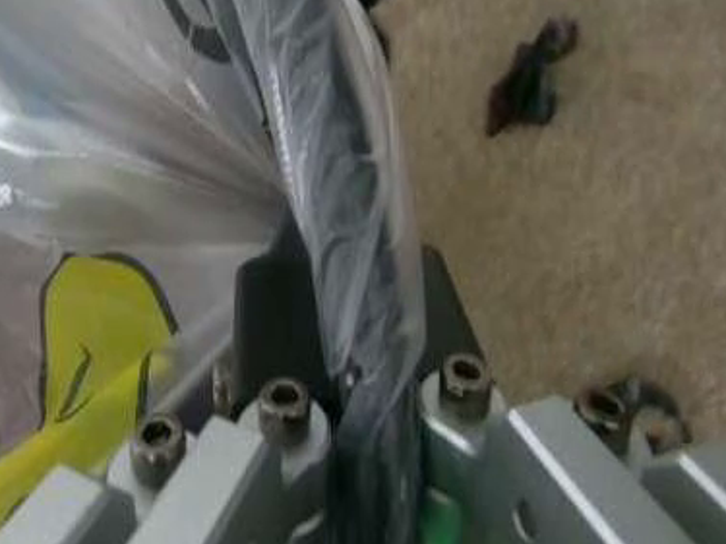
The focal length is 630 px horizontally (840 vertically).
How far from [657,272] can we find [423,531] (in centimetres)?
29.9

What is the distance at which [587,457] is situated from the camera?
7.7 cm

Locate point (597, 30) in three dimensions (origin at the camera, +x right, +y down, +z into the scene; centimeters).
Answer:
(13.8, -10.9, 39.9)

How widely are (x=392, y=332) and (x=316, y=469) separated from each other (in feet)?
0.062

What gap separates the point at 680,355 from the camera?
0.343 meters

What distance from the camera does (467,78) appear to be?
0.442 meters

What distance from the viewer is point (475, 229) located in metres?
0.419

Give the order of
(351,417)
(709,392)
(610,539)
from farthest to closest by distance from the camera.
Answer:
(709,392) > (351,417) > (610,539)

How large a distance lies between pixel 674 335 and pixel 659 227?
0.044 metres

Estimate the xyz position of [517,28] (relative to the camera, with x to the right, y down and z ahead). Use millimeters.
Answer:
(99, -120, 429)

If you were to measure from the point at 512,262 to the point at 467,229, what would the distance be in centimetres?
3.5

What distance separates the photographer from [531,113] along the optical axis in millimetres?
412

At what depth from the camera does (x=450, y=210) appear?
0.431 m

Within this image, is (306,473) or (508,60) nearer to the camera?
(306,473)

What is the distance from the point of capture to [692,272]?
1.138 ft

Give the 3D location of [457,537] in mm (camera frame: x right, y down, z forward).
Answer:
(13, 28, 92)

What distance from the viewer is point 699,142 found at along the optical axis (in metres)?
0.356

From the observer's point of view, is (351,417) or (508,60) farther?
(508,60)

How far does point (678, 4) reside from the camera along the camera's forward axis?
375 mm

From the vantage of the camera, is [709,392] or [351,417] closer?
[351,417]

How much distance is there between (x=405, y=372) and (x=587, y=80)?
342 millimetres

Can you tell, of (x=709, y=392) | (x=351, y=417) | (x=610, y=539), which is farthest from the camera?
(x=709, y=392)

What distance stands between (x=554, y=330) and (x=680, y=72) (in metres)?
0.124
